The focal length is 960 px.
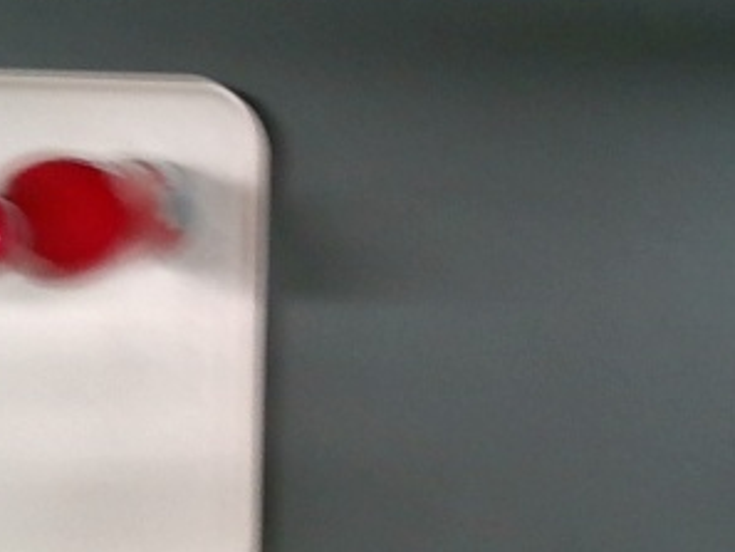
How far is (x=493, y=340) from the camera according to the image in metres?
0.470

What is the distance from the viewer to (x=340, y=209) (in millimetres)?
470

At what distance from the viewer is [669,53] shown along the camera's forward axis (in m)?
0.449

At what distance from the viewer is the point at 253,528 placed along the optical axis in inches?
19.15

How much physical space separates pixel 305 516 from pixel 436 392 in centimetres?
9.3

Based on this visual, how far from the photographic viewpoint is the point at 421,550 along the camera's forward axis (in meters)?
0.482

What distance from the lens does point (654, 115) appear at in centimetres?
45.3

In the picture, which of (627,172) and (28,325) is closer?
(627,172)

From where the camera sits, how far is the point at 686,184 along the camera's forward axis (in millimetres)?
454

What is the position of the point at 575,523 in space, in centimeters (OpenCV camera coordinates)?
(10.5, 12.4, 47.4)

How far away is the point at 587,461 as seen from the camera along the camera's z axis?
0.471 m

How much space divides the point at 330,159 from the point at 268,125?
3.5cm

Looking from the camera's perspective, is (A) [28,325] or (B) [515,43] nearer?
(B) [515,43]

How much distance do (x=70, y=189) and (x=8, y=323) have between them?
15.8cm

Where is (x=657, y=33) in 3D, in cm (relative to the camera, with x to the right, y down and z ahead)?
(13.8, -11.6, 44.9)

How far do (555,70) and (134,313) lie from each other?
0.239m

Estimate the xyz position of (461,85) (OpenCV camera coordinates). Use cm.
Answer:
(4.6, -9.2, 45.9)

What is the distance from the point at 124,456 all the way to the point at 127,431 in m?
0.013

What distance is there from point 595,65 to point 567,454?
0.191m

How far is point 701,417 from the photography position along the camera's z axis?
463 millimetres
